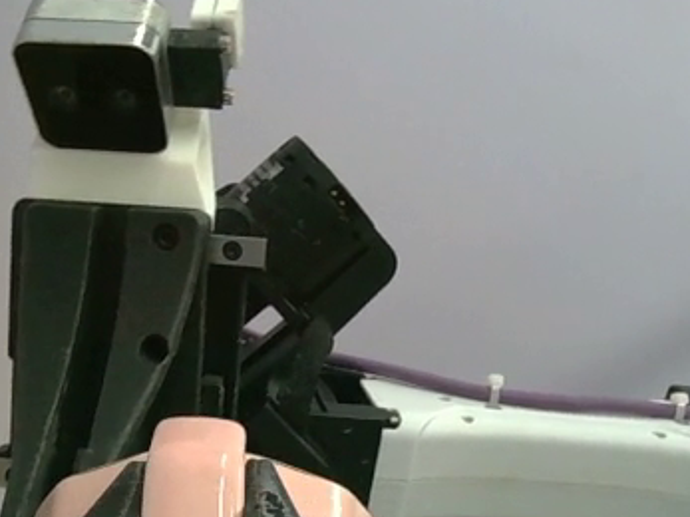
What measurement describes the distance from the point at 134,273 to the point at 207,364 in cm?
4.5

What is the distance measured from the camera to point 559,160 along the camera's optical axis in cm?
67.5

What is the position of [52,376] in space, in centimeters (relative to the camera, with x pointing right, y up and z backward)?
(-7.6, -3.0, -19.1)

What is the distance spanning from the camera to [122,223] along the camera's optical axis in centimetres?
22.0

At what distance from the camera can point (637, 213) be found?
0.685 meters

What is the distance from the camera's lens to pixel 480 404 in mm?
361

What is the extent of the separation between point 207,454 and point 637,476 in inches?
11.61

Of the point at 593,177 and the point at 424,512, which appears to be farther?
the point at 593,177

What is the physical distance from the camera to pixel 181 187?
0.761ft

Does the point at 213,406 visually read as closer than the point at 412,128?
Yes

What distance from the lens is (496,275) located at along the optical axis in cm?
68.0

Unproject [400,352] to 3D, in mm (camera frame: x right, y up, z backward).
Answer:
(47, -83, -679)

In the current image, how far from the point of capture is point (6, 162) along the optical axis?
634 millimetres

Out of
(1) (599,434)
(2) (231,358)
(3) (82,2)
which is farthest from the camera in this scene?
(1) (599,434)

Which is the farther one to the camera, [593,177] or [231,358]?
[593,177]

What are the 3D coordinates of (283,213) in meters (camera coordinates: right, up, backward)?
(-0.024, 0.016, -0.295)

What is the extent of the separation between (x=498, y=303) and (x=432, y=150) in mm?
141

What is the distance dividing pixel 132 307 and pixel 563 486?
236mm

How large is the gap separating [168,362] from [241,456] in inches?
3.17

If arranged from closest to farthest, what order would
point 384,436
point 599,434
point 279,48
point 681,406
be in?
1. point 384,436
2. point 599,434
3. point 681,406
4. point 279,48

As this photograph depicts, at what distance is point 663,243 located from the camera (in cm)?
69.0

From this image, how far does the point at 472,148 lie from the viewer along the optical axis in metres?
0.668

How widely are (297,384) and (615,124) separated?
1.528ft
